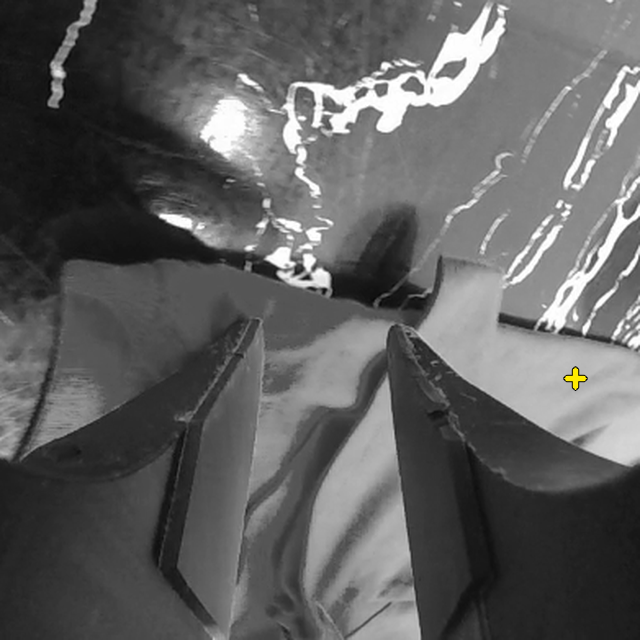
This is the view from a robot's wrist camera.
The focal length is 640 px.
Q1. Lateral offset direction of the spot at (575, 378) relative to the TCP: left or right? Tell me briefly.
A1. Confirmed: right.

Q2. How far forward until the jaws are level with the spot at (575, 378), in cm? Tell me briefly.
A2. 7.7 cm or so.

